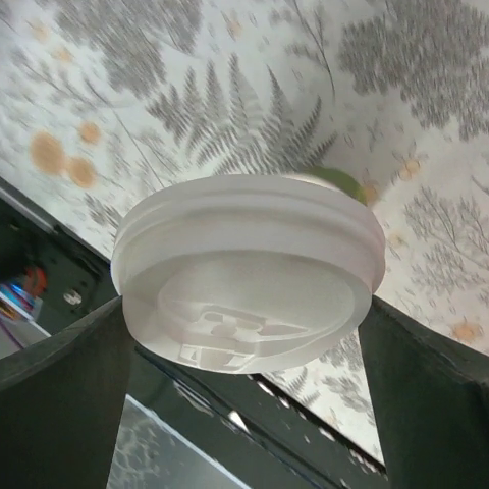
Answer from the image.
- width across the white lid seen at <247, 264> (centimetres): 7.7
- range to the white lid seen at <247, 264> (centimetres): 11.0
